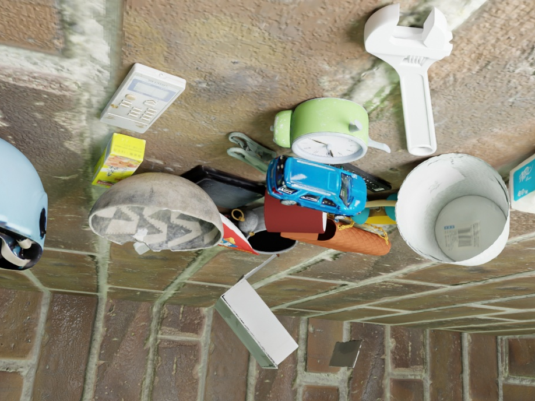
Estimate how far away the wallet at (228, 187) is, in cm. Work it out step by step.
Edges: (181, 175), (260, 198)
Real span ≈ 12.3 cm
Span in pixels = √((260 - 181)² + (198 - 175)²) = 82 px
Focal length ≈ 530 px
Distance = focal length · real span / span in pixels = 530 · 12.3 / 82 = 79.5 cm
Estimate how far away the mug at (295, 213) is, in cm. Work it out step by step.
Edges: (263, 209), (325, 231)
Real span ≈ 9.6 cm
Span in pixels = √((325 - 263)² + (231 - 209)²) = 66 px
Distance = focal length · real span / span in pixels = 530 · 9.6 / 66 = 77.1 cm
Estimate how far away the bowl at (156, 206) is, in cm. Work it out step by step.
Edges: (89, 215), (221, 215)
Real span ≈ 18.0 cm
Span in pixels = 221 - 89 = 132 px
Distance = focal length · real span / span in pixels = 530 · 18.0 / 132 = 72.3 cm
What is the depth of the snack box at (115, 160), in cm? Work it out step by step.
Edges: (133, 137), (106, 187)
Real span ≈ 7.7 cm
Span in pixels = √((133 - 106)² + (187 - 137)²) = 57 px
Distance = focal length · real span / span in pixels = 530 · 7.7 / 57 = 71.6 cm
